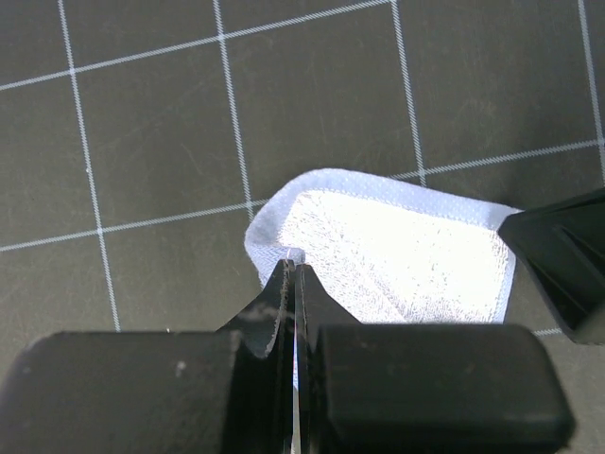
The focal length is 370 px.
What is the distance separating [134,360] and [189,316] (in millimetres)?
225

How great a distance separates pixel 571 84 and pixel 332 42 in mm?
144

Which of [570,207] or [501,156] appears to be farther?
[501,156]

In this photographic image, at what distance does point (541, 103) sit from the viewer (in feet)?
0.714

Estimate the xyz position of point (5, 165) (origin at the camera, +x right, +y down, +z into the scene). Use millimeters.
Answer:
(-206, -44, 254)

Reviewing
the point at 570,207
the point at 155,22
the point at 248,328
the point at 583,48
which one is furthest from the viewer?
the point at 155,22

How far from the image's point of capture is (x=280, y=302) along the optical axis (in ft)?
0.333

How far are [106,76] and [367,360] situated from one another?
0.905 ft

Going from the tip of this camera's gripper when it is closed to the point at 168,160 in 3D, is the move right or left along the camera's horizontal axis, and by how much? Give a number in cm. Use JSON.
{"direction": "left", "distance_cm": 8.5}

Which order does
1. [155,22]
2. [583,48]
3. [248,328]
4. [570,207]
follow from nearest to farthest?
[248,328]
[570,207]
[583,48]
[155,22]

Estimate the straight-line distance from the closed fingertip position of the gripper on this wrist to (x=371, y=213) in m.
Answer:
0.093

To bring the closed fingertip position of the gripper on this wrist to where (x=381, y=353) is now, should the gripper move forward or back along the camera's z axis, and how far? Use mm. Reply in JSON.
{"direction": "back", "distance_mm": 116}

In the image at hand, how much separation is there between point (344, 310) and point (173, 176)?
183 mm

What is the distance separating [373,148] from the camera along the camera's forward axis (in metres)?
0.228

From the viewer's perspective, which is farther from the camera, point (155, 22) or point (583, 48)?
point (155, 22)

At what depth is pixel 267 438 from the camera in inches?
2.41

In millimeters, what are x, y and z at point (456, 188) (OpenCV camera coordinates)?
(93, -24, 225)

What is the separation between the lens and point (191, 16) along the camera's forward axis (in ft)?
0.777

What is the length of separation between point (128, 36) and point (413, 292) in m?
0.247

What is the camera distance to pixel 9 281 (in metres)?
0.256

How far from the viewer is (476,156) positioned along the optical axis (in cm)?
22.3

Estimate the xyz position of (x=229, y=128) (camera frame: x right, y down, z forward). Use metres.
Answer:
(-0.047, -0.064, 0.237)

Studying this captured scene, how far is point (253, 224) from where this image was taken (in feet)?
0.770

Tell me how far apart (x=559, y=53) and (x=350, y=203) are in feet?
0.494

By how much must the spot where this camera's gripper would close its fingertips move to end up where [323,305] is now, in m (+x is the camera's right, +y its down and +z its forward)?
(0.009, 0.002, -0.050)

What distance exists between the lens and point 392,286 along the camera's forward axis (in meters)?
0.227
